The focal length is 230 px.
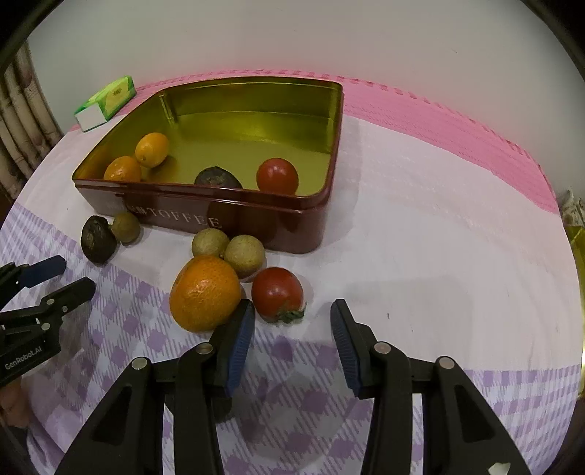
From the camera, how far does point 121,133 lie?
178 mm

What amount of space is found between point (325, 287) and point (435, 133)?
0.866 ft

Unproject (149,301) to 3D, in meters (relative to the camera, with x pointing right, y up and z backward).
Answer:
(-0.095, -0.036, -0.128)

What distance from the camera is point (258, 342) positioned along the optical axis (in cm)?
11.7

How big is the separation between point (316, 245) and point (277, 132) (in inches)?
5.53

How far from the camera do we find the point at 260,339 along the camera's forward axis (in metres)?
0.118

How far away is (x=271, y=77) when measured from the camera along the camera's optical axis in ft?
0.623

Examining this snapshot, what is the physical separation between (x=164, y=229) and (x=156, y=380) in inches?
4.87

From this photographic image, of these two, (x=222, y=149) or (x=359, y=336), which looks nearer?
(x=359, y=336)

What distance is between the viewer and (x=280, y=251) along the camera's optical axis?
14.5 cm

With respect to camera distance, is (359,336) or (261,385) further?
(261,385)

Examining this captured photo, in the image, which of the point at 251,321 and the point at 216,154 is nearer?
the point at 251,321

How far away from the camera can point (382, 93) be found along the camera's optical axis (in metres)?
0.272

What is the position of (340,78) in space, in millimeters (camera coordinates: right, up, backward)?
(87, 292, -298)

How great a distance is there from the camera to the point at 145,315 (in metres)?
0.123

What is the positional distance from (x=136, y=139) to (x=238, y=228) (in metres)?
0.213

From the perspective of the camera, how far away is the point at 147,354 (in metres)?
0.111
